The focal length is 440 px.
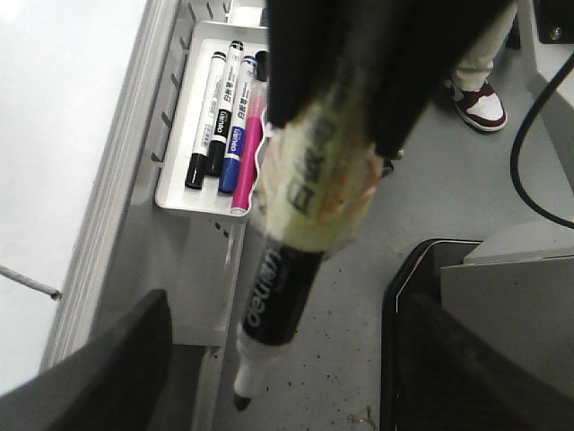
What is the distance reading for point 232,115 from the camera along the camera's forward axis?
1.391 ft

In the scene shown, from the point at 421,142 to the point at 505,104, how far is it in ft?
0.792

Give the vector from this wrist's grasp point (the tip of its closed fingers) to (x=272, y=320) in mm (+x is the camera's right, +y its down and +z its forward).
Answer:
(-3, -3, -7)

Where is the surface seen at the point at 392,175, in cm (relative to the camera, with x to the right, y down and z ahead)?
(26.5, -5.6, 112.1)

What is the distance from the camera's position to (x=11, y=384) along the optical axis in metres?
0.198

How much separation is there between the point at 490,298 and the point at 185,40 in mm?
547

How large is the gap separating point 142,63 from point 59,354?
0.535ft

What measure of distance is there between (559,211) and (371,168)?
113.6 centimetres

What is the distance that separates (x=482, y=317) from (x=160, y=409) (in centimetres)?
47.9

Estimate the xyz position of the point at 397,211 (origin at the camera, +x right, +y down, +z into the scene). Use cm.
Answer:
(27.0, 3.4, 108.7)

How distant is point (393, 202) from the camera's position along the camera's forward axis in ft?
3.596

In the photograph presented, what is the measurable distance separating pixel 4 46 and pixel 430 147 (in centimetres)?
105.2

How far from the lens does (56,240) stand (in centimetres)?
21.9

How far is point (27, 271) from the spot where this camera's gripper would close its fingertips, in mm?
153

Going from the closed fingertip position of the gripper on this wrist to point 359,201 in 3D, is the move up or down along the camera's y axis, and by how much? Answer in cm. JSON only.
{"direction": "up", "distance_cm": 3.2}

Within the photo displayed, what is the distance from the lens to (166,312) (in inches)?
4.21

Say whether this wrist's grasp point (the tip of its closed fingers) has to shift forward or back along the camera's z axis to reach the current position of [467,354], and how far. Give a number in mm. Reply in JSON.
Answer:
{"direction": "back", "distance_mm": 31}

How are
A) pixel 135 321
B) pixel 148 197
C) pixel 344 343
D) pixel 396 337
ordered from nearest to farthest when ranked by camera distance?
pixel 135 321 → pixel 148 197 → pixel 396 337 → pixel 344 343

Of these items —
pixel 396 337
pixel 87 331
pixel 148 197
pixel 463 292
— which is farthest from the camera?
pixel 396 337

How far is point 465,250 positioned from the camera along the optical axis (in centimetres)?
90.3

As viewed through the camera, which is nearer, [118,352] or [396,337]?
[118,352]

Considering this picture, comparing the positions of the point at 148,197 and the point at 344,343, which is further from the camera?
the point at 344,343

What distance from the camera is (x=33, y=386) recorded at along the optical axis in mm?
70

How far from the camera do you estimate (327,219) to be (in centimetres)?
9.6

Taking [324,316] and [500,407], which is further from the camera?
[324,316]

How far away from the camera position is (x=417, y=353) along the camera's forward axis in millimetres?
103

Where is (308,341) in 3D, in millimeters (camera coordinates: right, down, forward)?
(46, 325, 1002)
